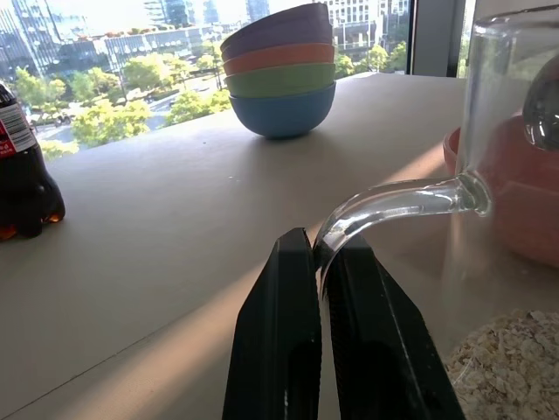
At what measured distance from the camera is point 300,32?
327 mm

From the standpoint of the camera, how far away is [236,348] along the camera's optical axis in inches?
2.51

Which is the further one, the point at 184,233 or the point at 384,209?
the point at 184,233

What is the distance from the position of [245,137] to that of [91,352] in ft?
1.058

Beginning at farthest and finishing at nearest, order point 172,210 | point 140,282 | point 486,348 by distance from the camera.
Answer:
point 172,210 > point 140,282 > point 486,348

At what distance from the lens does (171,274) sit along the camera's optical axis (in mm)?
215

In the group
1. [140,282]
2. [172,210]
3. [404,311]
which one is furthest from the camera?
[172,210]

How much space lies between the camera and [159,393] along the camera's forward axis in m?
0.145

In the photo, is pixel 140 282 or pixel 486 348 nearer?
pixel 486 348

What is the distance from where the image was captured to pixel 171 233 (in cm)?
25.8

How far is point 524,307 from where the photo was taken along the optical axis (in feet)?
0.490

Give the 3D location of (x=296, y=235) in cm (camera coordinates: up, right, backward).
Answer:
(-0.4, 0.4, -8.5)

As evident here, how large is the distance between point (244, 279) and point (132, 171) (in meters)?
0.251

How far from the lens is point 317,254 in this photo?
84mm

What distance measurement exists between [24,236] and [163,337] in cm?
18.7

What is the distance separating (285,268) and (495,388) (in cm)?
10.0

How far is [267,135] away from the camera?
40.1 centimetres

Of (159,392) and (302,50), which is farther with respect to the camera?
(302,50)

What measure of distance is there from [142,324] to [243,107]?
0.883 ft

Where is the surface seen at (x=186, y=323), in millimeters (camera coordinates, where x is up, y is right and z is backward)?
(-53, -48, -178)

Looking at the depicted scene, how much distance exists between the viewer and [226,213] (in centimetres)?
27.4

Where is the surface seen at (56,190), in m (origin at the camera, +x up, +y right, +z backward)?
(0.025, -0.188, -0.288)

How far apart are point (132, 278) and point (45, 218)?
12.9 centimetres
